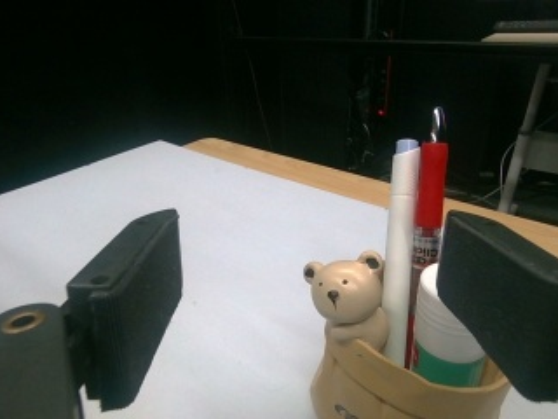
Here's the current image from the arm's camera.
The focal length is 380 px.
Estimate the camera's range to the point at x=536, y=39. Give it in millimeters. roughly 1066 mm
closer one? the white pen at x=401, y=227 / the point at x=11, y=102 the white pen at x=401, y=227
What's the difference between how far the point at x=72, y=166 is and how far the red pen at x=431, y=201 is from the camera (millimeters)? roughly 951 mm
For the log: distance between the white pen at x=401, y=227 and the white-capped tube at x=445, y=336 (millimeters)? roughly 63 mm
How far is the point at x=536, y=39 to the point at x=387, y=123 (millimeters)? roughly 1058 mm
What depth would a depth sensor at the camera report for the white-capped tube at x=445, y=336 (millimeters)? roughly 132 mm
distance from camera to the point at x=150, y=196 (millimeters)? roughly 445 mm
